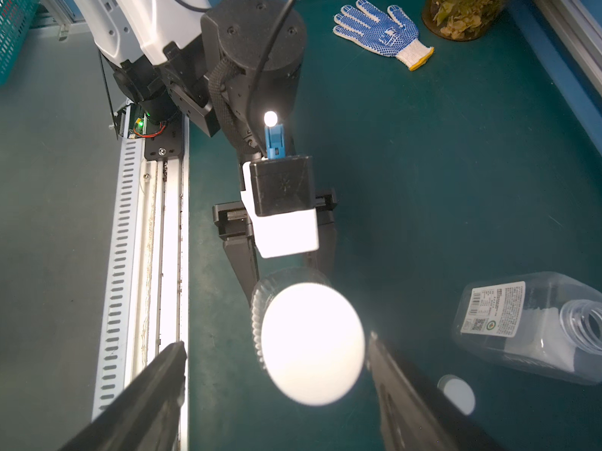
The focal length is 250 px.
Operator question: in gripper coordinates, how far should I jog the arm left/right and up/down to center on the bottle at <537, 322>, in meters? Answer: Move the gripper 0.243 m right and 0.107 m down.
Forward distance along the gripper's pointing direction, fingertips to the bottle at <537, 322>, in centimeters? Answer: Approx. 11.3 cm.
